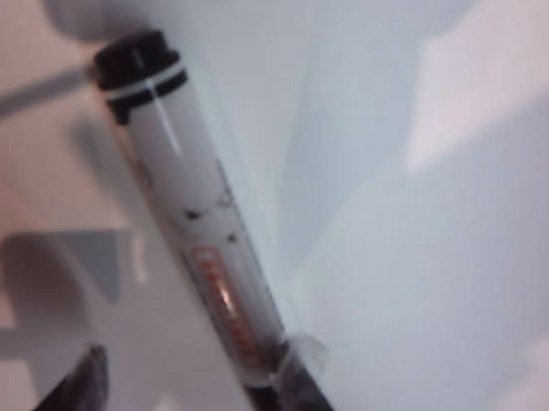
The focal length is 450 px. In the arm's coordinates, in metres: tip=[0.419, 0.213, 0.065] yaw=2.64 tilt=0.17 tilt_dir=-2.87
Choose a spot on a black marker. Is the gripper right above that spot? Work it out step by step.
Black marker: at (181, 202)
Spot straight below the gripper: (193, 285)
Offset right in the image: about -0.001 m
Offset up in the image: about 0.029 m
Image right, in the arm's axes = (cos(yaw), sin(yaw)) = (cos(2.64), sin(2.64)) = (-0.877, 0.481)
Image up, in the arm's axes = (-sin(yaw), cos(yaw)) = (-0.481, -0.877)
Move = offset right * image right + offset up * image up = -0.001 * (-0.877, 0.481) + 0.029 * (-0.481, -0.877) = (-0.013, -0.026) m
Goal = tip + move = (0.419, 0.213) + (-0.013, -0.026) = (0.406, 0.187) m
Length of the move = sqrt((-0.013)^2 + (-0.026)^2) = 0.029 m
Lined up (within 0.02 m)? 0.029 >= 0.02, so no
